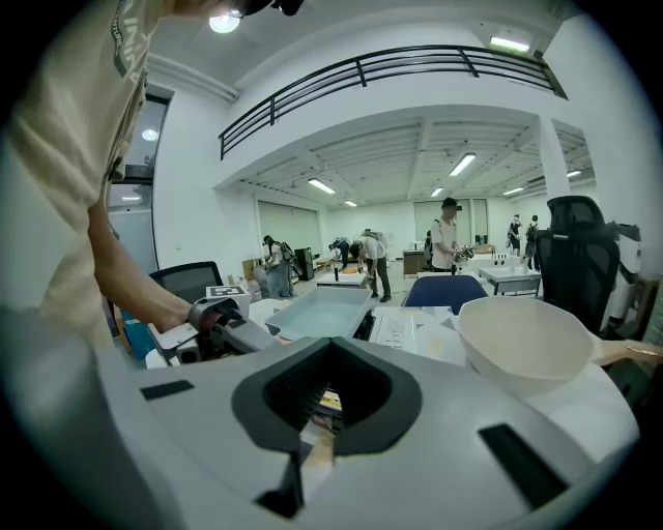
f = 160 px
[request] Say how far the spot at (343, 214) is from the square grey frying pan near (321, 310).
[reply] Best guess: 18.1ft.
[request] Please tell me the depth of the spot at (343, 214) as seen from the camera.
[reply] 18.3ft or so.
[request] What is the distance between the camera and the square grey frying pan near (321, 310)?
[reply] Approximately 1.2ft.
[request] distance from camera to the spot at (304, 122)?
[reply] The camera is 5.3ft from the spot at (304, 122).
